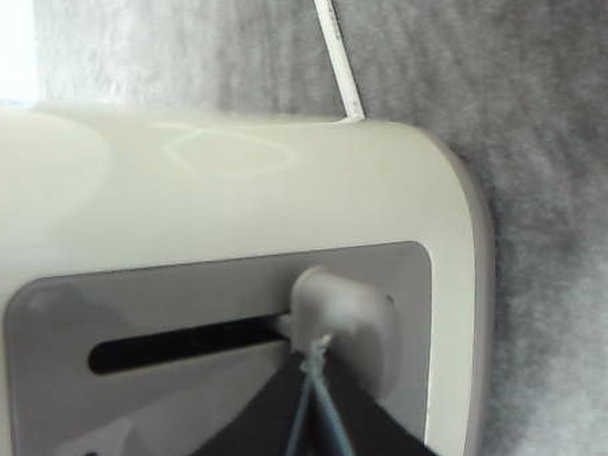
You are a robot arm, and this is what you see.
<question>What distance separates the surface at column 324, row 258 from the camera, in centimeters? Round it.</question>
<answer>15</answer>
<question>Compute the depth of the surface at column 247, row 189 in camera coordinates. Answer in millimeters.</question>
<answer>146</answer>
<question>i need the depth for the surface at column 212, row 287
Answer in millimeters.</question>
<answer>137</answer>
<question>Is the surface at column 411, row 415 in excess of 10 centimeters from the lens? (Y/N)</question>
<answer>Y.</answer>
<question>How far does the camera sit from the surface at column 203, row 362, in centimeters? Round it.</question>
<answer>14</answer>
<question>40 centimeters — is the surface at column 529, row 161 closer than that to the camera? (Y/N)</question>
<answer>Y.</answer>
